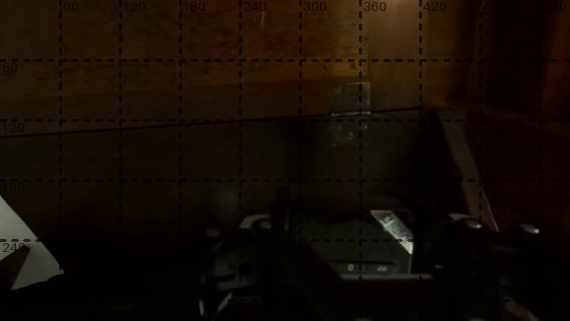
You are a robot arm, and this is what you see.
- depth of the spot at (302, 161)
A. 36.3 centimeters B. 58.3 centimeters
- A. 36.3 centimeters
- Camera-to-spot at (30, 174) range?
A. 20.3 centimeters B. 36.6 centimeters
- B. 36.6 centimeters
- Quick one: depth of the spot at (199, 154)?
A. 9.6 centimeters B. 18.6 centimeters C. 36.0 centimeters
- C. 36.0 centimeters
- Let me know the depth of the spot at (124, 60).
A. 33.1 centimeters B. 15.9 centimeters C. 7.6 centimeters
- A. 33.1 centimeters
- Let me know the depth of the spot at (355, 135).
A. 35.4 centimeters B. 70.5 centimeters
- A. 35.4 centimeters
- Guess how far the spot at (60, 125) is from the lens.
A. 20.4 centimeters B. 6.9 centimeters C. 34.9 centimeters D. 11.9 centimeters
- C. 34.9 centimeters
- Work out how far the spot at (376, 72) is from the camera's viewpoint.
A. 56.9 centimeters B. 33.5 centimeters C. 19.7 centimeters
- B. 33.5 centimeters
